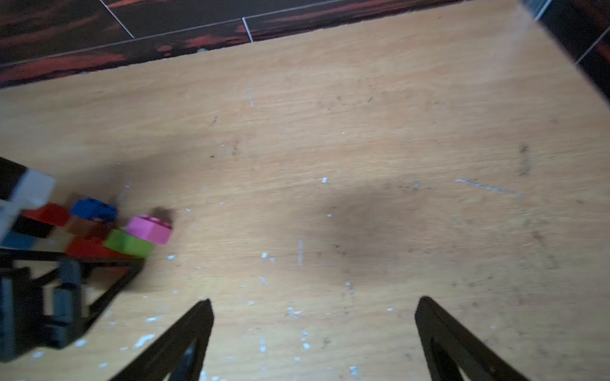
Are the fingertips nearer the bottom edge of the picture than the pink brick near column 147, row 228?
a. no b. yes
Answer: b
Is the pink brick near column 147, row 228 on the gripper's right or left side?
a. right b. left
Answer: b
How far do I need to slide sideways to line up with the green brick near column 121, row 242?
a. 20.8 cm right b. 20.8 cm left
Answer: b
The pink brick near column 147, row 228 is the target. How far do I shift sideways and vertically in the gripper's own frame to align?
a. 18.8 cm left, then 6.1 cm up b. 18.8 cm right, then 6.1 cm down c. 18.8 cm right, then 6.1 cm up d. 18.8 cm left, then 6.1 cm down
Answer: d
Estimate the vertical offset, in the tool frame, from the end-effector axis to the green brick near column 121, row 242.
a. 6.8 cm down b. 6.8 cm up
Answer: a
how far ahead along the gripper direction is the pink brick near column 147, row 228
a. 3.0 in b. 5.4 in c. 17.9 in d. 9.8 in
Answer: b
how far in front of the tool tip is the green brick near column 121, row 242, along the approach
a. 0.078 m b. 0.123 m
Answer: b
